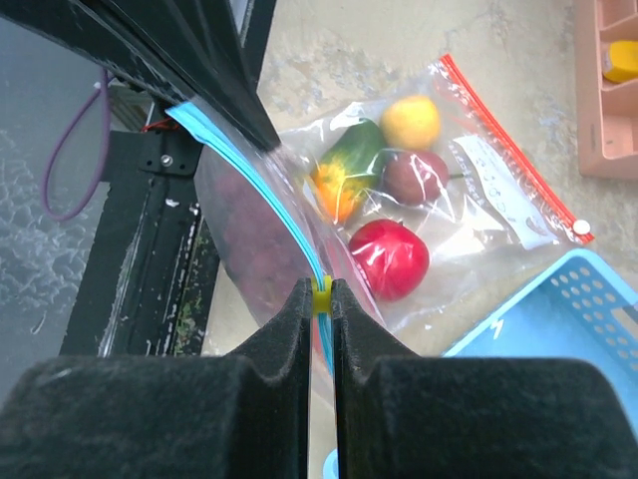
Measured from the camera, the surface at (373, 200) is 0.409 m away.
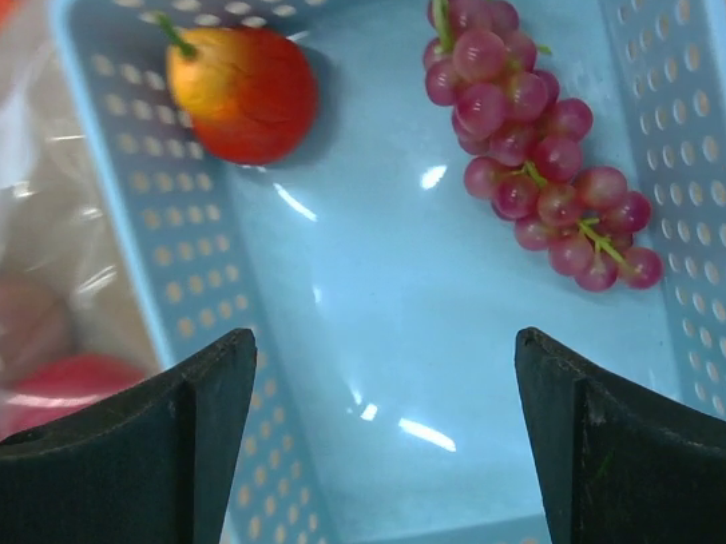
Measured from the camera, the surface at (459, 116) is 0.192 m away.
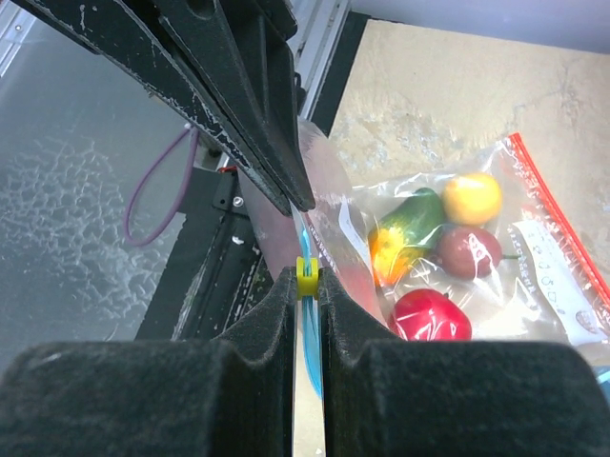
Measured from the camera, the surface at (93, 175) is 0.517 m away.
